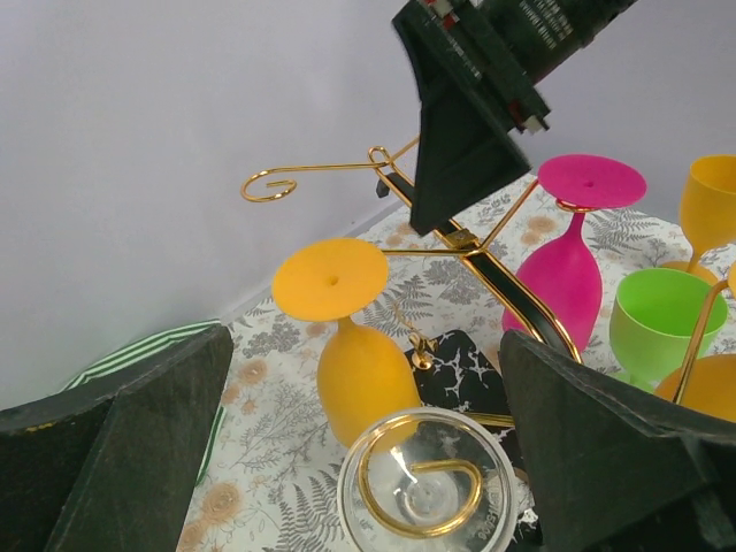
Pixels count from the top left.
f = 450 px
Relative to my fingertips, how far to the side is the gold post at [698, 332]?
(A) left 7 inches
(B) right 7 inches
B

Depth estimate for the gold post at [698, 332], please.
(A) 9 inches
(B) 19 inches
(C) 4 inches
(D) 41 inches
A

